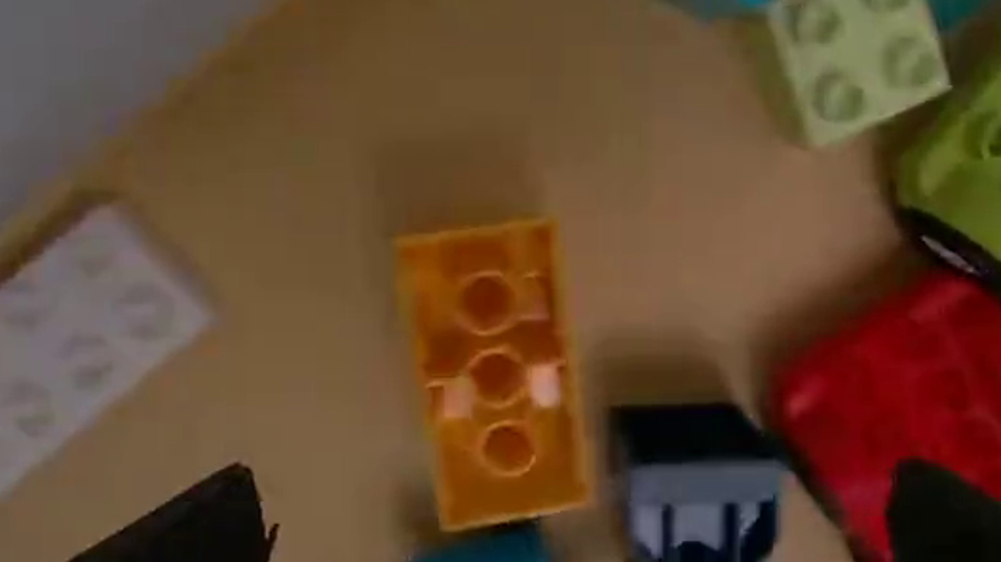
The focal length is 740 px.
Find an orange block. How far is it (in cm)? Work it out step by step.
Position in the image: (498, 371)
Endpoints: (470, 227), (522, 517)
Span in pixels = √((522 − 470)² + (517 − 227)²) = 295 px
Physical span ≈ 6.3 cm
Distance = focal length × physical span ÷ span in pixels = 740 × 6.3 ÷ 295 = 15.8 cm
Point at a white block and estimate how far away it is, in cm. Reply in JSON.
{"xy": [67, 344], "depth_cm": 15.5}
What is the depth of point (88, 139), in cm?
15.3
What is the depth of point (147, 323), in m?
0.157
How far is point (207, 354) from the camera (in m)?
0.163
